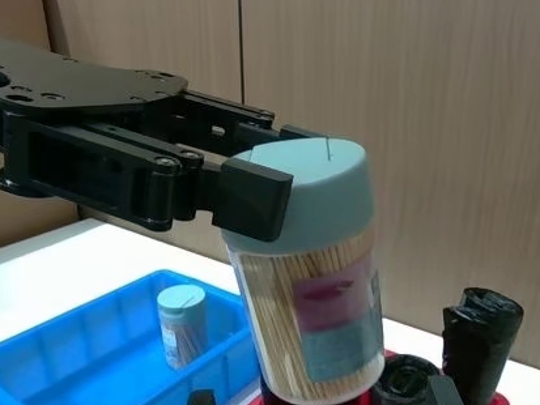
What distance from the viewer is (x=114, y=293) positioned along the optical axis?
580mm

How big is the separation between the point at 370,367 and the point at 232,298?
0.40 m

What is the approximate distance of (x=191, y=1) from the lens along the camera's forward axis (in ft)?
2.33

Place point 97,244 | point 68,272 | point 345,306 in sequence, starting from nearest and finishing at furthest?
point 345,306
point 68,272
point 97,244

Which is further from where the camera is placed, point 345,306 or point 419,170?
point 419,170

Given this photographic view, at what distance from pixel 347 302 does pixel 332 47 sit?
19.46 inches

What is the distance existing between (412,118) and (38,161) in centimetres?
48.2

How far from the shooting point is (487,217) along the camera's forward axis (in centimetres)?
53.5

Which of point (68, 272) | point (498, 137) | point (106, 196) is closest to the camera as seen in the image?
point (106, 196)

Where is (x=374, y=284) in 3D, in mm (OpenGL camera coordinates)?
(35, -27, -166)

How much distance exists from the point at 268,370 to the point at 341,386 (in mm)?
26

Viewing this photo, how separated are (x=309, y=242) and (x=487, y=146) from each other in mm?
433

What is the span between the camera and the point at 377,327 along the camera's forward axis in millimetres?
170

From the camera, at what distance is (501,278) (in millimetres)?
542

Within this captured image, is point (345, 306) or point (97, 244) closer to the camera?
point (345, 306)

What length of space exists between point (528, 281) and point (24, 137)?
0.53 metres

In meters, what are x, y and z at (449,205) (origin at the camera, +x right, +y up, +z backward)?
(0.199, -0.004, -0.560)

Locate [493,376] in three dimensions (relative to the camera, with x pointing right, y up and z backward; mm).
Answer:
(165, -129, -360)

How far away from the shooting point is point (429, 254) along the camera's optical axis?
591mm

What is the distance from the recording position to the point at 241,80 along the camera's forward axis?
69.5 centimetres

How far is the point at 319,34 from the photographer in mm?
608

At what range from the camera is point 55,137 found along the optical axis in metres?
0.13

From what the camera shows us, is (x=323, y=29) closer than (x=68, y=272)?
Yes
